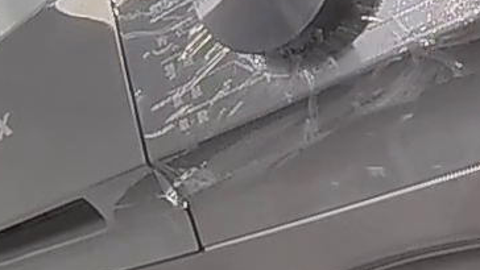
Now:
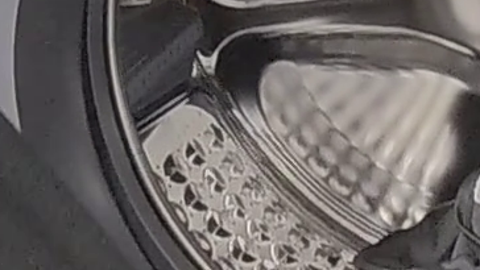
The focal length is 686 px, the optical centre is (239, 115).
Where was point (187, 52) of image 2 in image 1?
out of view
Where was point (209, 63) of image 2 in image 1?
out of view
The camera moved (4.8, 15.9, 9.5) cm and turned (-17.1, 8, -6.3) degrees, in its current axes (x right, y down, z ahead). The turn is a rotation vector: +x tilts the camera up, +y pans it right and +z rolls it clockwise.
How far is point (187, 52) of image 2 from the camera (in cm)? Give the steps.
Match in image 1: out of view, so can't triangulate
Depth by eye ~ 54.6 cm
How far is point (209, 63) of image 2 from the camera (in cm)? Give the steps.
Match in image 1: out of view, so can't triangulate
Depth by eye ~ 57.9 cm
